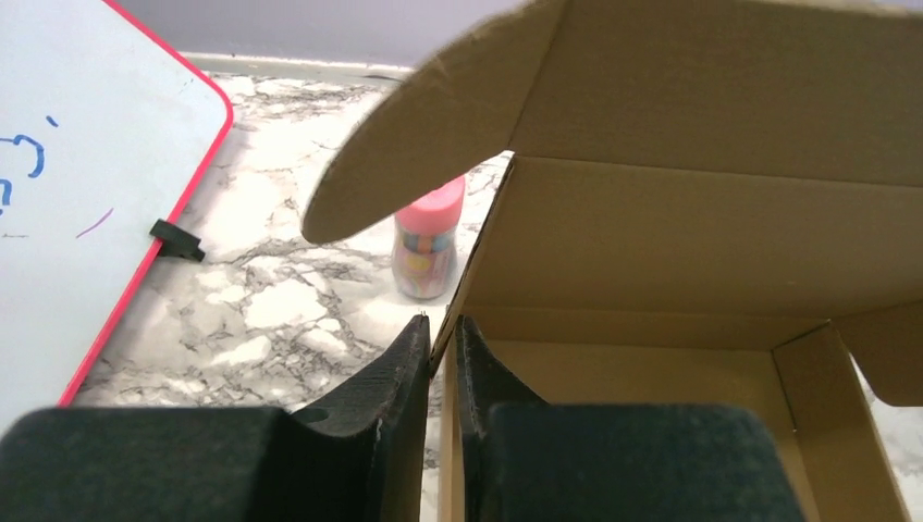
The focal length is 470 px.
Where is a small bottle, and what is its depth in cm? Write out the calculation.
Pixel: (425, 256)
Opposite edges: (395, 232), (454, 238)
Apparent size = √((454 - 395)² + (238 - 232)²) = 59 px
Real size ≈ 3.7 cm
Distance from the camera = focal length · real size / apparent size = 470 · 3.7 / 59 = 29.5 cm
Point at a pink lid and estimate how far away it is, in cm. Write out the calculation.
Pixel: (428, 218)
Opposite edges: (406, 229), (462, 198)
Apparent size = √((462 - 406)² + (229 - 198)²) = 64 px
Real size ≈ 3.9 cm
Distance from the camera = focal length · real size / apparent size = 470 · 3.9 / 64 = 28.6 cm
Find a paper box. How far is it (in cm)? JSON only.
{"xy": [697, 261], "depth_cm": 19.3}
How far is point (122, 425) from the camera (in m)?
0.033
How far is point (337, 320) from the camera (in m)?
0.353
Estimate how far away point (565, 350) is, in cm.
32.9
